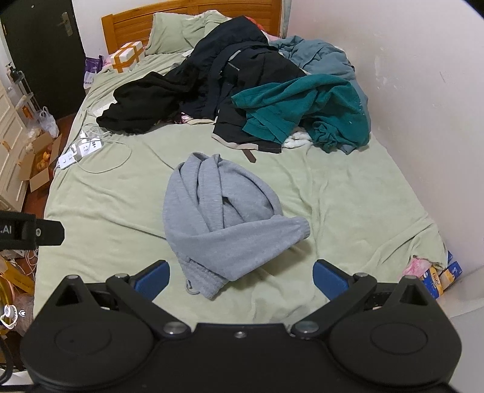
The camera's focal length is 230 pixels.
Question: To be horizontally centred in the wrist-camera photo, does the teal garment at pixel (323,104) need to move right or left?
[A] right
[B] left
Answer: B

Question: Is the light grey garment at pixel (226,224) narrow enough to fit in the gripper, which opens to 400 mm?
[A] No
[B] Yes
Answer: B

Question: Does the teal garment at pixel (323,104) appear to the left or to the right of the light grey garment at pixel (226,224) in the frame?
[A] left
[B] right
Answer: B

Question: To land on the light grey garment at pixel (226,224), should the teal garment at pixel (323,104) move up or down on screen?
[A] up
[B] down
Answer: B

